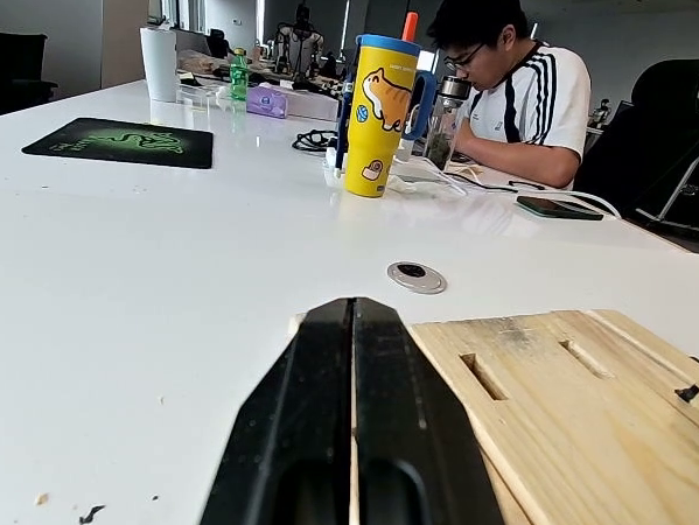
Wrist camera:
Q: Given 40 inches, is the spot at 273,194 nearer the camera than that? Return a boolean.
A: true
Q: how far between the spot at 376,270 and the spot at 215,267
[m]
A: roughly 0.149 meters
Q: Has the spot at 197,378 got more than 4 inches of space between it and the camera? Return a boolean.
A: true
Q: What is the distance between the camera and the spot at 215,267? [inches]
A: Approximately 11.9 inches.
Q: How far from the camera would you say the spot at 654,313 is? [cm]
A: About 37.1 centimeters from the camera.
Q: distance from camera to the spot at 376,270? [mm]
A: Approximately 349 millimeters.
